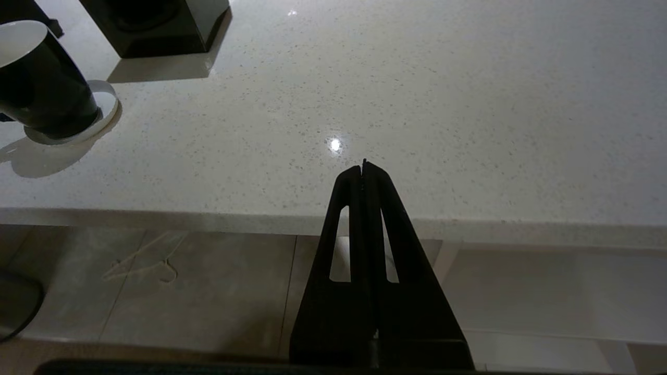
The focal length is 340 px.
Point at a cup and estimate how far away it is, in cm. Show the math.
Location: (36, 84)
Opposite edges: (50, 32), (50, 137)
Size in the image = 137 - 32 = 105 px
Physical size ~ 10.7 cm
Depth = focal length * physical size / size in the image = 340 * 10.7 / 105 = 34.6 cm
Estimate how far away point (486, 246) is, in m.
0.290
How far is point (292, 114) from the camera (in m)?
0.364
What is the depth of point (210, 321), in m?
1.088
